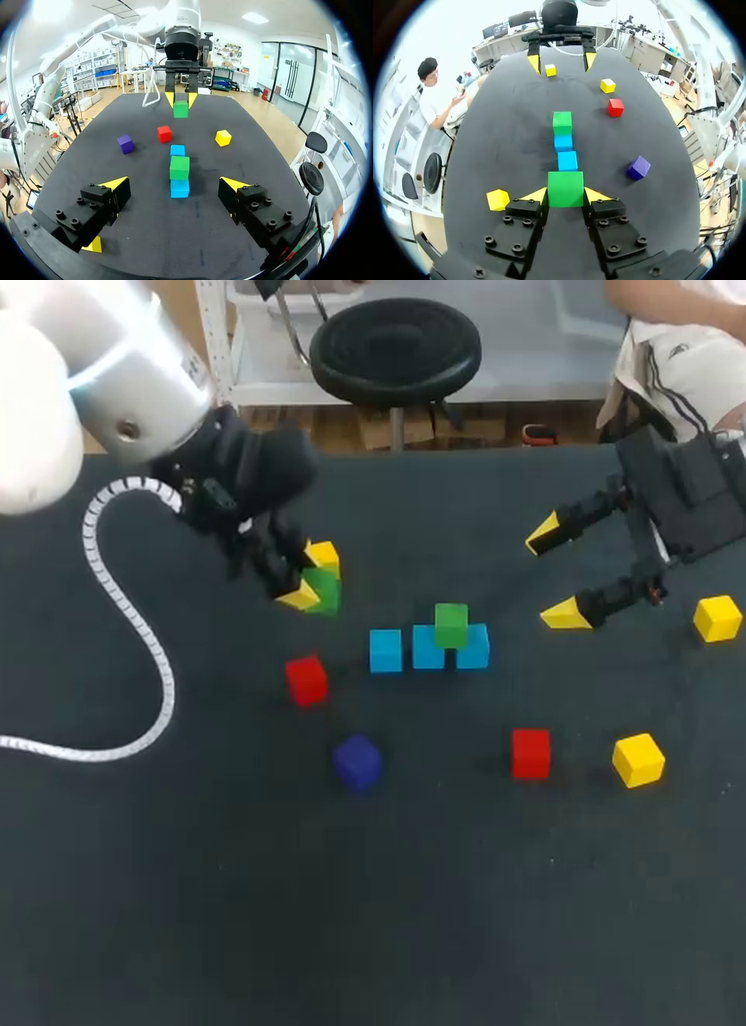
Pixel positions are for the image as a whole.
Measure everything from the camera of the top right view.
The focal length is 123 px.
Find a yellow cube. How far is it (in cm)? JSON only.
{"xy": [497, 199], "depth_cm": 16.6}
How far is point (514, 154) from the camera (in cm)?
23.8
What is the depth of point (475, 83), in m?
0.83
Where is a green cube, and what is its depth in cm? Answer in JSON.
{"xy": [564, 187], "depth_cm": 9.9}
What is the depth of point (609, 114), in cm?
27.4
